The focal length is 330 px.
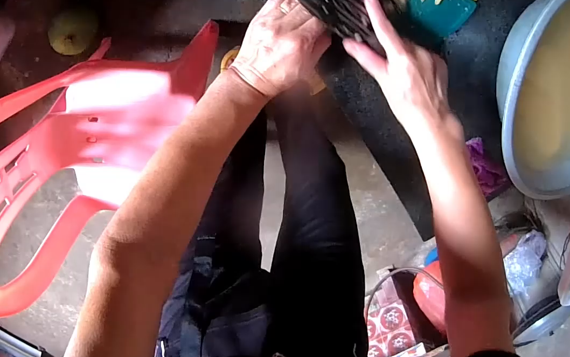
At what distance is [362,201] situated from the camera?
1.463 m

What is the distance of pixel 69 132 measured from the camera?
640mm

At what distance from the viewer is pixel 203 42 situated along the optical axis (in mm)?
762

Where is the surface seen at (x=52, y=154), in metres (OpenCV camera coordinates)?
(-0.540, -0.061, 0.630)

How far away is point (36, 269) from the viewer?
0.532m

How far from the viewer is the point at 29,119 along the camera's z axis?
944 mm

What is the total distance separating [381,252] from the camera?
1666mm

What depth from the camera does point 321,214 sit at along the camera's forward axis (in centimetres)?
58.9

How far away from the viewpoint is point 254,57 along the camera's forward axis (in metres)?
0.327

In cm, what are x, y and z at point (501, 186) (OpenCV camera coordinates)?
(38.6, 1.0, 50.0)

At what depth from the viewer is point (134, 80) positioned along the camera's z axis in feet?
1.923

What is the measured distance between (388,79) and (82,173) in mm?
737

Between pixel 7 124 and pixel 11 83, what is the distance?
0.165 m

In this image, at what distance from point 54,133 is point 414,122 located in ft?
2.335

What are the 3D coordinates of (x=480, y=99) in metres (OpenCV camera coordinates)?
(0.304, -0.126, 0.442)
